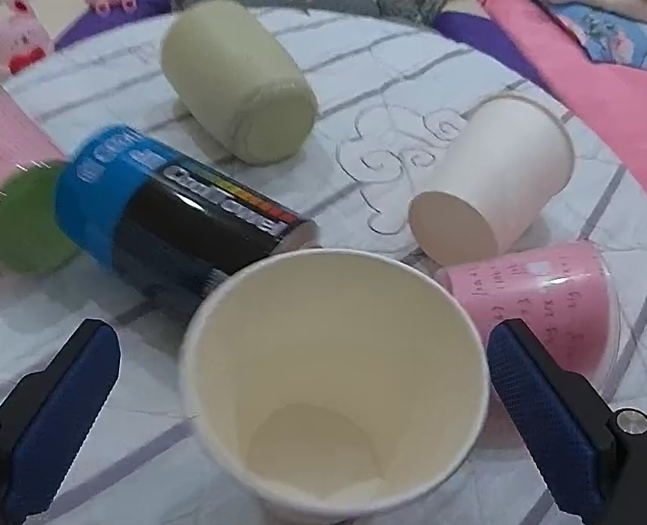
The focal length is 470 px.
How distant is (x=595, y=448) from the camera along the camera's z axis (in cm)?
6.9

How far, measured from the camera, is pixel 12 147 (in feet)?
0.586

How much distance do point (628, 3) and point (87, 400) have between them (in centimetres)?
126.5

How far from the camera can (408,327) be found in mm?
133

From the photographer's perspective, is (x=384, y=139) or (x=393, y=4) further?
(x=393, y=4)

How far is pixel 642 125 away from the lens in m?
0.667

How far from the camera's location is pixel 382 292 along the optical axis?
13.2 centimetres

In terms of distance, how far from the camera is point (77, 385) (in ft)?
0.291

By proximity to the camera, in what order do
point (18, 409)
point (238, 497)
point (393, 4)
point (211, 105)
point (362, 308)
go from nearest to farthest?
point (18, 409), point (362, 308), point (238, 497), point (211, 105), point (393, 4)

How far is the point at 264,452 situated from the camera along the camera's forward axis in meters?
0.169

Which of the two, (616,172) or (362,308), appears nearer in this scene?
(362,308)

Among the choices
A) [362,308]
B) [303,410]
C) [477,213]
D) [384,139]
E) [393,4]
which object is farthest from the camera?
[393,4]

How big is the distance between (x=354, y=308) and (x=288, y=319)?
0.77 inches

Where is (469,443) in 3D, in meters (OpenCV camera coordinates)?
(0.033, 0.042, 0.097)

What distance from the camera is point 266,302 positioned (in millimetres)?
131

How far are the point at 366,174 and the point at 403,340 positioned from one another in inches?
6.62

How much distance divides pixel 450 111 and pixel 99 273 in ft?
0.902

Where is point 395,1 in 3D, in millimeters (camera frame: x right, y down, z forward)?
(165, -562, 908)

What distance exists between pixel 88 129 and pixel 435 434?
11.41 inches

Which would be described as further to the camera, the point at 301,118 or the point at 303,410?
the point at 301,118

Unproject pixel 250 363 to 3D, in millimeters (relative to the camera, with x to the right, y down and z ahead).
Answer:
(-22, 31, 142)

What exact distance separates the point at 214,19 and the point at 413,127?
157mm

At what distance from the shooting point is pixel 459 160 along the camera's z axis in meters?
0.222
